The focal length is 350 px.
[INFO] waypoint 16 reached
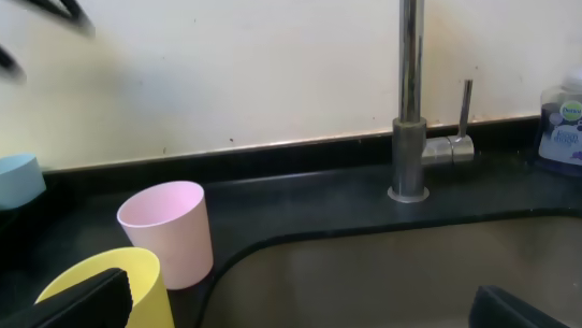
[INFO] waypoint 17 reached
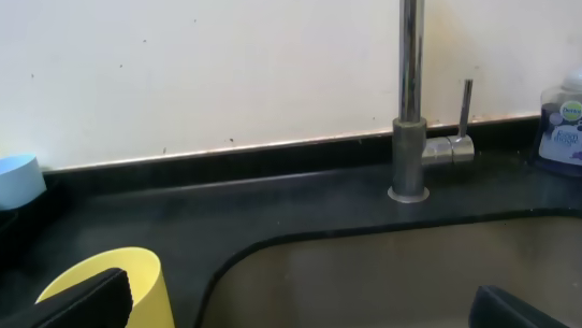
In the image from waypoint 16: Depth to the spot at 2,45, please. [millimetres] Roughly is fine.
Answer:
~453 millimeters
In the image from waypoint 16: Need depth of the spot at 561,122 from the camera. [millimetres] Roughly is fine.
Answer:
~389 millimeters
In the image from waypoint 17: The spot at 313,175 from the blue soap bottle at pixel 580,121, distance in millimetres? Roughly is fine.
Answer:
~313 millimeters
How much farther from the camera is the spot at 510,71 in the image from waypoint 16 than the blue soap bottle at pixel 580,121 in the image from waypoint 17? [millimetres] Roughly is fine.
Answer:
68 millimeters
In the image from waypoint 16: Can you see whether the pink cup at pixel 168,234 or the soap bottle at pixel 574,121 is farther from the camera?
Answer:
The soap bottle
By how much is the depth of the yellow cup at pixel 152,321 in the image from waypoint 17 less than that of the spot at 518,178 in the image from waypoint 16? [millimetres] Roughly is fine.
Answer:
179 millimeters
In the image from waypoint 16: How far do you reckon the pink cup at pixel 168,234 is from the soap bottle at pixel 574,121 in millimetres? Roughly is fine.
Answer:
~440 millimeters
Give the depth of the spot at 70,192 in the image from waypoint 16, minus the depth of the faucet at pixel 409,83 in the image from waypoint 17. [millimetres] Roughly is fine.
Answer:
154 millimeters
